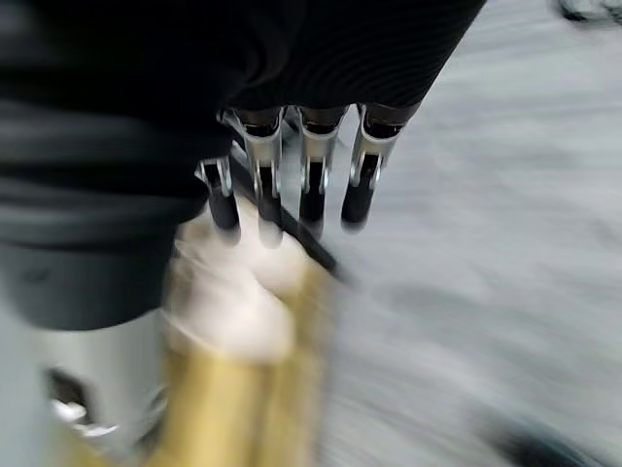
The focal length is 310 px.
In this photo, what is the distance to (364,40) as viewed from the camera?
0.200 feet

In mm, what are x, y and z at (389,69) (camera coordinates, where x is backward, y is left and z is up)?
(-70, -21, 40)

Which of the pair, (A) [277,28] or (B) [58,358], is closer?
(A) [277,28]

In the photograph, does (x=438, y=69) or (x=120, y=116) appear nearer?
(x=120, y=116)

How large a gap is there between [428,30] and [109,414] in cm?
12.6

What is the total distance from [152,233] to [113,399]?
0.058 metres

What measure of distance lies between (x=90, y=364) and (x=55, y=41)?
6.9 cm

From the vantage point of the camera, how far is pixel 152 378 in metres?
0.093

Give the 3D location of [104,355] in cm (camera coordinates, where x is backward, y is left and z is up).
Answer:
(-7.5, 4.7, -2.6)

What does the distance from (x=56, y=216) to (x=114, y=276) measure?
1.5 cm

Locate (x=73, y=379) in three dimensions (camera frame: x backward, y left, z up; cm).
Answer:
(-7.8, 5.7, -3.3)

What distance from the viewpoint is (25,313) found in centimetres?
6.3

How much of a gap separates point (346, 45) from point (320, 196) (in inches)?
3.86

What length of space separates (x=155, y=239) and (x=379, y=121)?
0.281 ft

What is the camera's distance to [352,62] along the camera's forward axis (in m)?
0.066

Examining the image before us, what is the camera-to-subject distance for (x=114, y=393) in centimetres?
8.6

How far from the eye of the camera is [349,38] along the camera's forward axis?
6.0 centimetres

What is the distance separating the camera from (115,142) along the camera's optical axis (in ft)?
0.157

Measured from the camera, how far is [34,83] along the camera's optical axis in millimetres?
41

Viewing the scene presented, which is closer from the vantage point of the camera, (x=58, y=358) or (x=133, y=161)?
(x=133, y=161)

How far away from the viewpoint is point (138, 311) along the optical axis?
7.2 cm
